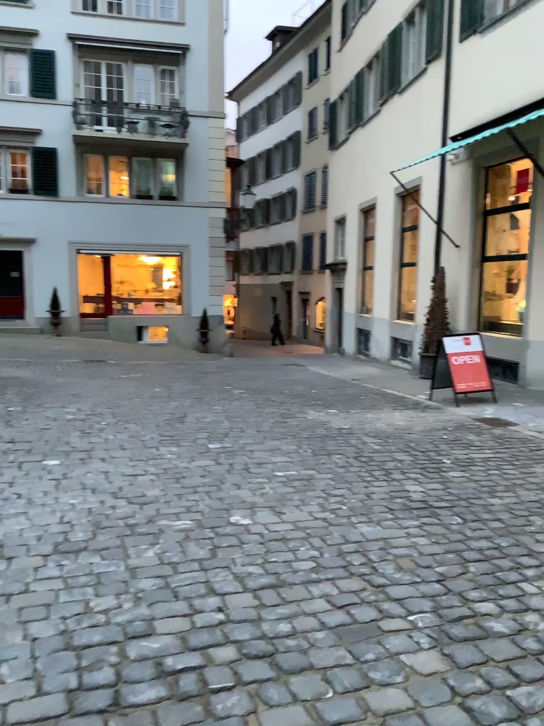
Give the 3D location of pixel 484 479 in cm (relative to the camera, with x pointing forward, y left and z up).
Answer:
(448, -159, -92)

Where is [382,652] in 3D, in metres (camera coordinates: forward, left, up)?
(2.22, -0.41, -1.09)

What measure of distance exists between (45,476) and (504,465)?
138 inches

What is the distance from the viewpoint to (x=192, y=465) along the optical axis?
4570 mm

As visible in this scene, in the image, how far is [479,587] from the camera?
2.77m

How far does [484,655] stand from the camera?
2.24m

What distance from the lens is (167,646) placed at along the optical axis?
7.16 feet

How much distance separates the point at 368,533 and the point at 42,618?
5.80 feet

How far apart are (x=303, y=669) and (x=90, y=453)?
304cm

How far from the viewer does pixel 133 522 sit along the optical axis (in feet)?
11.1

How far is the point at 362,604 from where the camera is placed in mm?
2564

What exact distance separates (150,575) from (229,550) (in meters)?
0.47

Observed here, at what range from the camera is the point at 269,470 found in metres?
4.53

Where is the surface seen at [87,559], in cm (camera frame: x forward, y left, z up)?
(288, 88, -97)

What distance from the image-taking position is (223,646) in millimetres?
2199

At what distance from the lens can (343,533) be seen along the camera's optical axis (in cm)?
337
